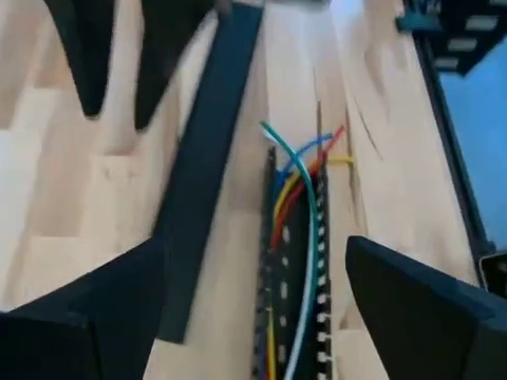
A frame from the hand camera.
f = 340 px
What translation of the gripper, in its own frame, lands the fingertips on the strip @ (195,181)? 1.7 inches to the left, then 1.8 inches down, then 8.5 inches forward
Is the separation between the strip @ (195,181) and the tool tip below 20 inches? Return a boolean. True
